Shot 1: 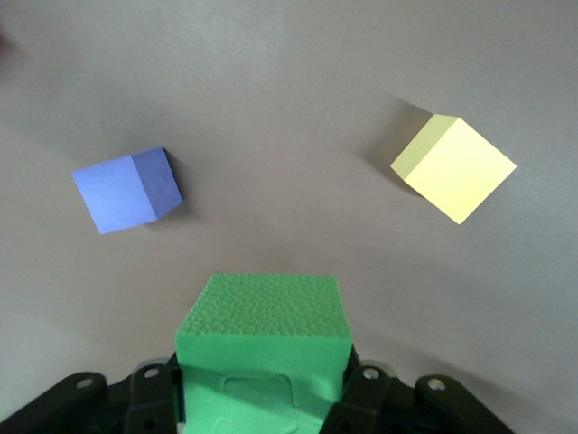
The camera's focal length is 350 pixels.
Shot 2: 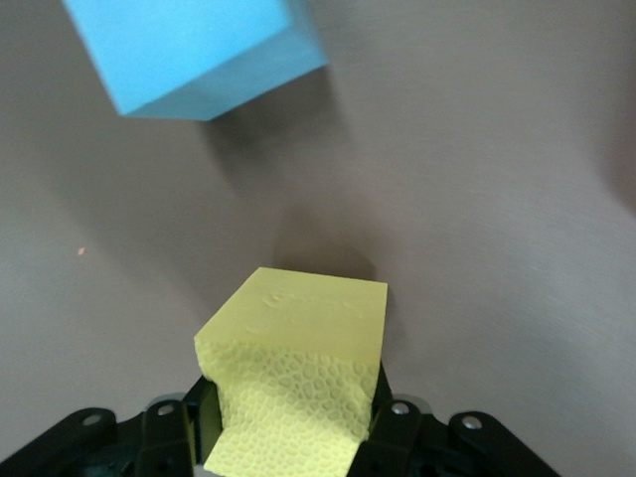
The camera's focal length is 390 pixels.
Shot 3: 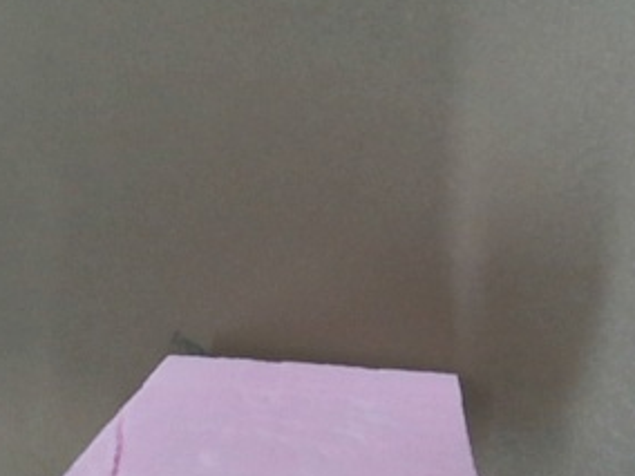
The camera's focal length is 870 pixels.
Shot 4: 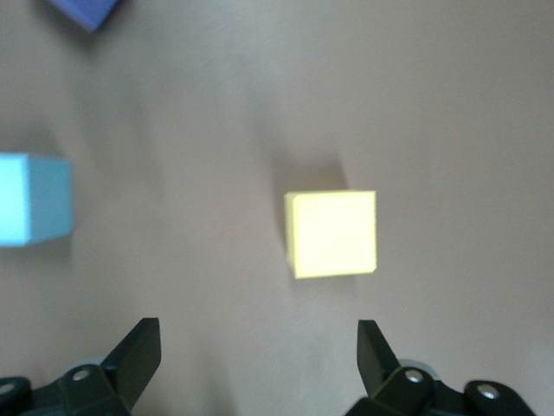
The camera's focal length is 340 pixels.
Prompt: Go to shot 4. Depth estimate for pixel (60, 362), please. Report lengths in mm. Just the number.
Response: 300

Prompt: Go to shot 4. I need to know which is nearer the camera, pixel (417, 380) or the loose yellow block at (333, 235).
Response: pixel (417, 380)

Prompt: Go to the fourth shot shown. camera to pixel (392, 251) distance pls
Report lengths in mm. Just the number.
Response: 320

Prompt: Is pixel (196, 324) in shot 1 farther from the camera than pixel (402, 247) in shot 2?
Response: No.

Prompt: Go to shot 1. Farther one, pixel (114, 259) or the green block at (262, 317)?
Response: pixel (114, 259)

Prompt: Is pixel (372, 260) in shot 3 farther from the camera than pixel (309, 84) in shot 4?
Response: No.

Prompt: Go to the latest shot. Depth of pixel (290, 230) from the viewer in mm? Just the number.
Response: 282

